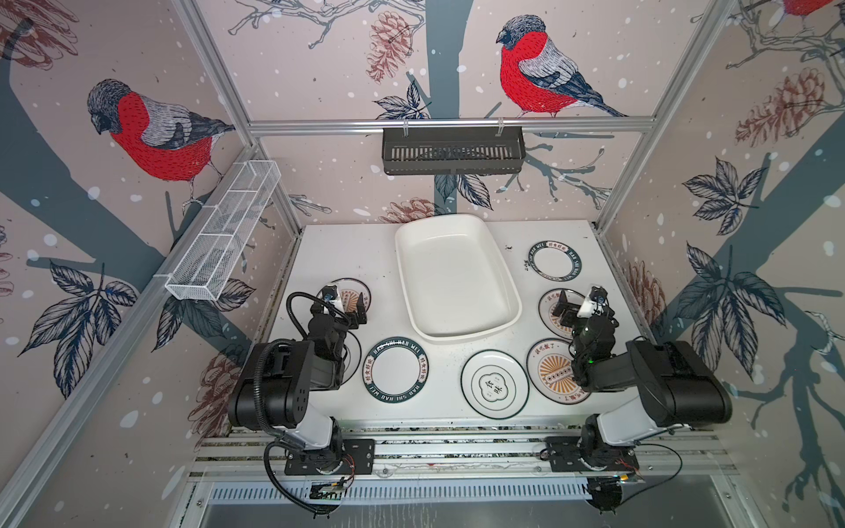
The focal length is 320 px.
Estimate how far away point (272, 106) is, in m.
0.911
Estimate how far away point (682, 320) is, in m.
0.861
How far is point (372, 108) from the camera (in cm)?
92.5
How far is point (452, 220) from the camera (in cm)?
114.1
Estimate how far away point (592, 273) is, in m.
1.099
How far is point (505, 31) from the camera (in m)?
0.800
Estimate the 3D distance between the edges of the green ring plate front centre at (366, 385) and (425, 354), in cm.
17.5
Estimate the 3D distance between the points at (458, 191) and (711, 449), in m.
0.991
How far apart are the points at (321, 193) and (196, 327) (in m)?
0.580
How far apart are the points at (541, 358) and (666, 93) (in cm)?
80.7
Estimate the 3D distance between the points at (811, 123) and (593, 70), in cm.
46.2
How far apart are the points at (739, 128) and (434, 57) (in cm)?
71.2
